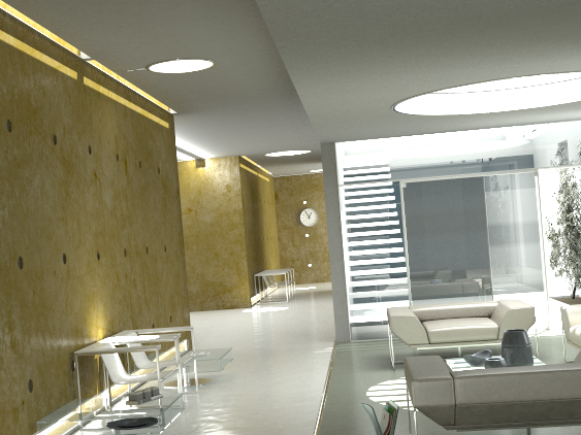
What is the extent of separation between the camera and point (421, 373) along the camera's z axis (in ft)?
18.6

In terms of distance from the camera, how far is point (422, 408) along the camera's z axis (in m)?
5.50

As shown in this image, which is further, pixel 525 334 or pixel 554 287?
pixel 554 287

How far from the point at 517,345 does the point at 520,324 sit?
1.58 metres

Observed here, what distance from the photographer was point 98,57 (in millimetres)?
8520

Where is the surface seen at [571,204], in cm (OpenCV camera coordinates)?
(425, -19, 1417)

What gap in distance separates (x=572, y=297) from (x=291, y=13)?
11.4 meters

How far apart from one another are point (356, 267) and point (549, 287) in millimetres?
6624

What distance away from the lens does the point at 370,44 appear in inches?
240

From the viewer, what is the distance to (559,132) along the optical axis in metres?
12.2

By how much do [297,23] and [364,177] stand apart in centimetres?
720

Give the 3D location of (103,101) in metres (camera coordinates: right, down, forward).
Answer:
(-1.89, -1.17, 9.20)

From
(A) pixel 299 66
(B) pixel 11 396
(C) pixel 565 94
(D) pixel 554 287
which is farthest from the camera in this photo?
(D) pixel 554 287

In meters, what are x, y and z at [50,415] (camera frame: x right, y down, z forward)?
(-1.78, 1.47, 6.65)

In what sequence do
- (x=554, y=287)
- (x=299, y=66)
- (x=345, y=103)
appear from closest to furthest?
(x=299, y=66), (x=345, y=103), (x=554, y=287)

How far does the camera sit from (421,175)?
12.3 m

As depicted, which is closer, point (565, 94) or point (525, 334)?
point (525, 334)

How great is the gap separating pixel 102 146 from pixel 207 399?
2.69 metres

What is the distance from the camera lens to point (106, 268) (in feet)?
28.9

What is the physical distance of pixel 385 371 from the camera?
955cm

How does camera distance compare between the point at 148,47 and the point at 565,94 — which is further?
the point at 565,94

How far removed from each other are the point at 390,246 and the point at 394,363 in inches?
101

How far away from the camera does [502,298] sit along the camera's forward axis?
1219 centimetres
